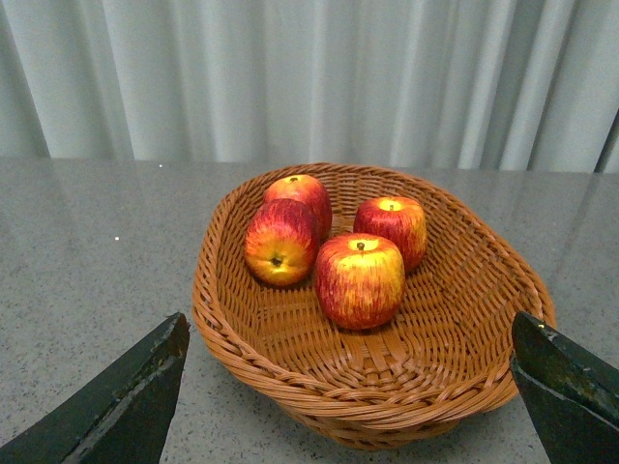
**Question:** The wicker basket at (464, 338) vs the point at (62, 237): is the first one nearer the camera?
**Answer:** yes

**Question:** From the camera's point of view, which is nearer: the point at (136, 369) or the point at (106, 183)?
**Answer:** the point at (136, 369)

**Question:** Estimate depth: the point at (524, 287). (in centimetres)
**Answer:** about 26.0 cm

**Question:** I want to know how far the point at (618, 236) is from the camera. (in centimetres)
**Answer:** about 46.4 cm

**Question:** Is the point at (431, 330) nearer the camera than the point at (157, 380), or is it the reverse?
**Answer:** the point at (157, 380)

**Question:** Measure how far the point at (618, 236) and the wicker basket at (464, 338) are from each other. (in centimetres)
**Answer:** about 32.3 cm

